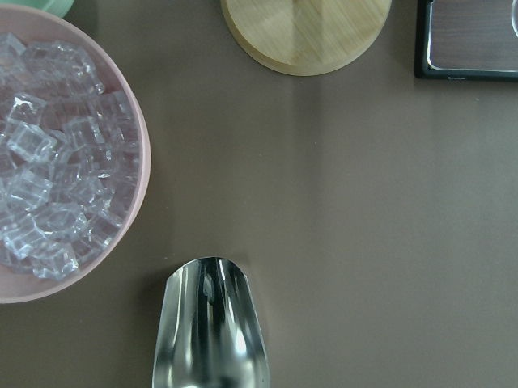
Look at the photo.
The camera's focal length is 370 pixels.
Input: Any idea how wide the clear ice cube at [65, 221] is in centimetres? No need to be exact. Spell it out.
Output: Three centimetres
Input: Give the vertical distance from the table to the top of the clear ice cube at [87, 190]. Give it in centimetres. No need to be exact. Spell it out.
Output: Six centimetres
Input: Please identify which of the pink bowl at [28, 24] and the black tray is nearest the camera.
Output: The pink bowl
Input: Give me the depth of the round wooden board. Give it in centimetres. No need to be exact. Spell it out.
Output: Thirty-three centimetres
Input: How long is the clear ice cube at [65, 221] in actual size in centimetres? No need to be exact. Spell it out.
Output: Four centimetres
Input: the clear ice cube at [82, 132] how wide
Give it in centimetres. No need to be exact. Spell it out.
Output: Three centimetres
